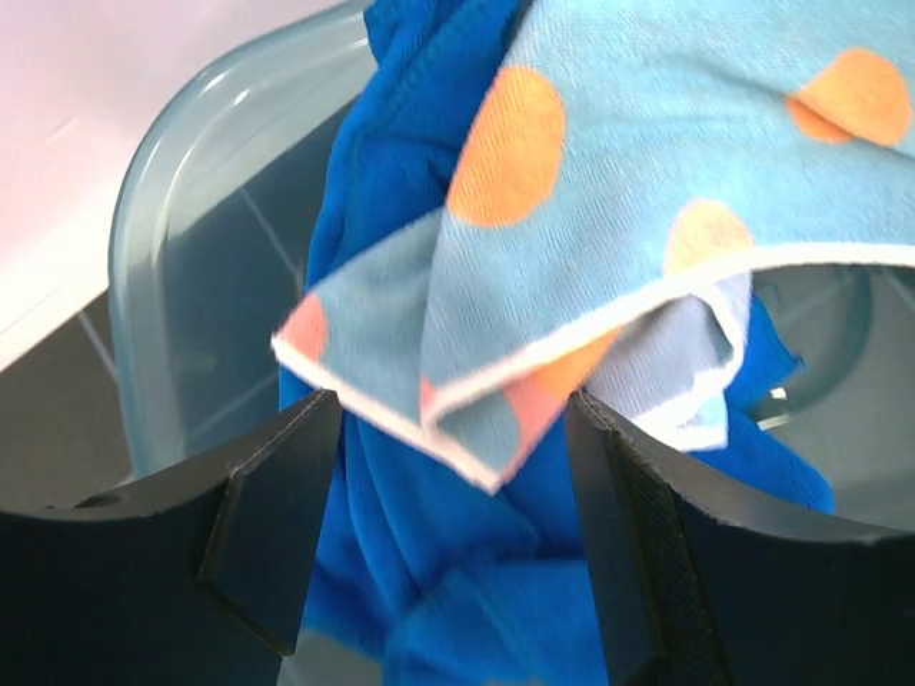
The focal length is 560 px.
The spotted towel at (665, 149) sits on which side of the fingers, left or right?
Answer:
right
how far do I still have to push forward to be even with the spotted towel at (665, 149)
(in meters) Roughly is fine. Number only.
Answer:
0.08
How far apart are the fingertips and the royal blue towel at (446, 579) in meters? Roughly is fine. Number only.
Answer:
0.07
